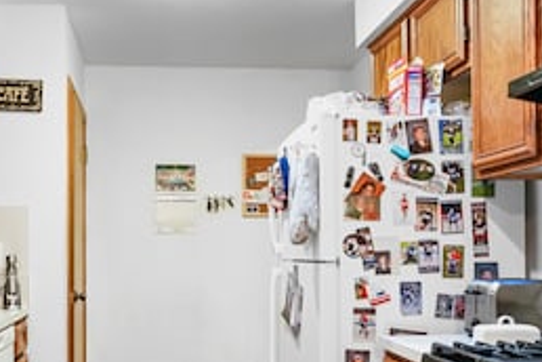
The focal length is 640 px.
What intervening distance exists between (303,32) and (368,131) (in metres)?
1.66

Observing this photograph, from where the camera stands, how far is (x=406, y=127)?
7.32 ft

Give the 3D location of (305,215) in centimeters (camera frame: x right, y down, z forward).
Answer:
(11, 13, 226)

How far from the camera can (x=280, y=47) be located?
3.94 meters

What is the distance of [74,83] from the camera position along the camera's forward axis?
3.49 m

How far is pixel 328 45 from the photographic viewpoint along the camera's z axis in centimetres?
394

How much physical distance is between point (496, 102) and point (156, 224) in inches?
99.7

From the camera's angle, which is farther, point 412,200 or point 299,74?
point 299,74

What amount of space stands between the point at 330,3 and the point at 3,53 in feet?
5.37

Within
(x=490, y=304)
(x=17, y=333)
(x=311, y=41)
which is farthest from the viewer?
(x=311, y=41)

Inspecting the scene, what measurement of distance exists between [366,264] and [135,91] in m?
2.52

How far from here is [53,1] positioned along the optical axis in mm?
3066

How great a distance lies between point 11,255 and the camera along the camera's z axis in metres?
2.96

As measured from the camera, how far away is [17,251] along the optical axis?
298 cm

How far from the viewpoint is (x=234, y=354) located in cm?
414

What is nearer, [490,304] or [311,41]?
[490,304]

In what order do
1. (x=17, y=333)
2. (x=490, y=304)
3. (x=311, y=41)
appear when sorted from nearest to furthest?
(x=490, y=304) < (x=17, y=333) < (x=311, y=41)

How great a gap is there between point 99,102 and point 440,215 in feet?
8.61

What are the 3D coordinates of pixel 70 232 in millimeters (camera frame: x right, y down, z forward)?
(-1028, 263, 3118)

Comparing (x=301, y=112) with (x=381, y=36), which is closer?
(x=381, y=36)

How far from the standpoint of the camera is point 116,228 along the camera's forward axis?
407 centimetres

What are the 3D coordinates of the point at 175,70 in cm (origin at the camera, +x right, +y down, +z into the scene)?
(-65, -72, 425)

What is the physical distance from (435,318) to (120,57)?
2.67 meters
